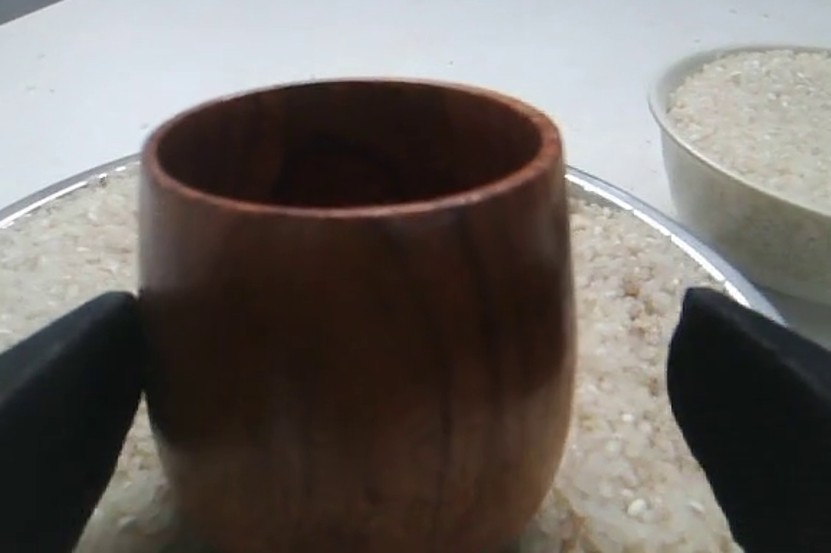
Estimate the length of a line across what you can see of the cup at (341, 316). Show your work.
Physical size: about 6.6 cm
Endpoints: (141, 316), (574, 316)
Apparent size = 574 - 141 = 433 px
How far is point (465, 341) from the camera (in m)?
0.095
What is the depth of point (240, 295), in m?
0.091
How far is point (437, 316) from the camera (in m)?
0.093
